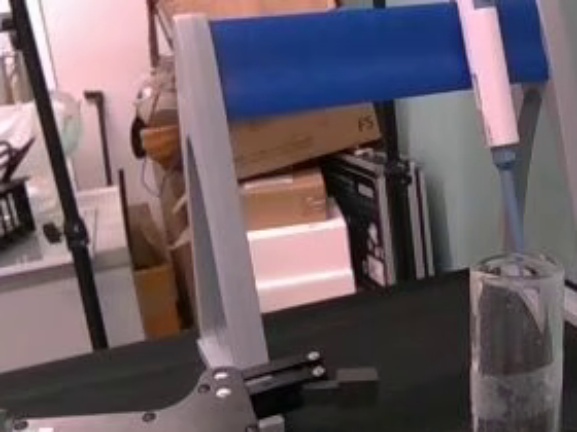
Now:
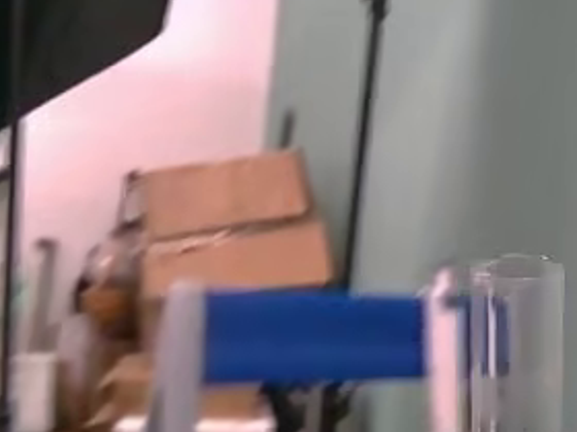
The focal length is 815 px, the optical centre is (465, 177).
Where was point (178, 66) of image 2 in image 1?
out of view
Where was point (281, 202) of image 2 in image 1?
[307, 1]
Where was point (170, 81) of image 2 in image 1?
out of view
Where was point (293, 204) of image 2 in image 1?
[320, 2]
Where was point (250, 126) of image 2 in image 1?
out of view
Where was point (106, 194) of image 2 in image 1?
[137, 35]
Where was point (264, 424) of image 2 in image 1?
[337, 223]
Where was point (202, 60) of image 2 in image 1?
out of view
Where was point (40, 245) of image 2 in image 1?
[88, 98]
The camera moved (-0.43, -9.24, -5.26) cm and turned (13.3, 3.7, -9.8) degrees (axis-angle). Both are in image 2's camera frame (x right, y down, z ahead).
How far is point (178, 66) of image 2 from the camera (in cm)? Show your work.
Same point in image 1: out of view, so can't triangulate
Estimated depth ≈ 260.6 cm
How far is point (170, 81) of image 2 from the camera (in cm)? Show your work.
Same point in image 1: out of view, so can't triangulate
Estimated depth ≈ 259.5 cm
